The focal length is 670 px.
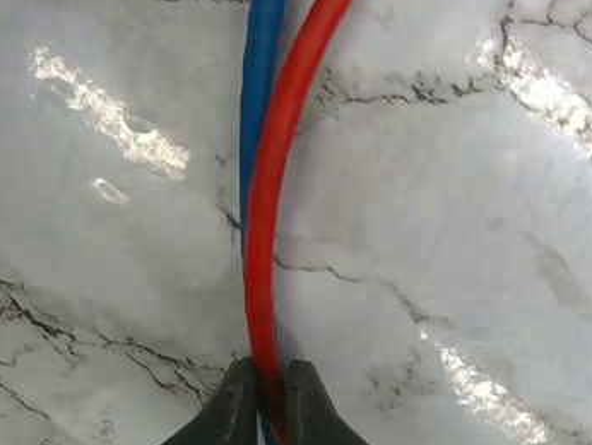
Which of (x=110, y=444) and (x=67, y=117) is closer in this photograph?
(x=67, y=117)

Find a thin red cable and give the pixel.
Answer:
(317,26)

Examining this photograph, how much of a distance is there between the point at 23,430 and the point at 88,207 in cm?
6.0

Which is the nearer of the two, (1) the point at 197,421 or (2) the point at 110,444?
(1) the point at 197,421

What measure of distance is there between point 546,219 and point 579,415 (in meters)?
0.048

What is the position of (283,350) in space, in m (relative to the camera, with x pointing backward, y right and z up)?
(-0.148, -0.003, -0.028)

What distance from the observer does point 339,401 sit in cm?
15.0

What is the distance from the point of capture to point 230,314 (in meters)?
0.146

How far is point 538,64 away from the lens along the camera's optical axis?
0.421 ft

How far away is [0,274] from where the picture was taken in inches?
5.78

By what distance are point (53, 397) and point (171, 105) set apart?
0.245 feet

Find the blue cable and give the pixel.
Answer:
(272, 29)

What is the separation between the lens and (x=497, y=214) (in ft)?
0.448

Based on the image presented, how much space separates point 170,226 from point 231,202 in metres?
0.014

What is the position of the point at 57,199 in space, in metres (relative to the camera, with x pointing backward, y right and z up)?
(-0.141, -0.050, 0.005)

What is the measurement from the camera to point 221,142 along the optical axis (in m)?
0.136

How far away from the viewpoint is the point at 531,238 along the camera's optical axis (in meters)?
0.138

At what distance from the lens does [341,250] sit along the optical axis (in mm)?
141
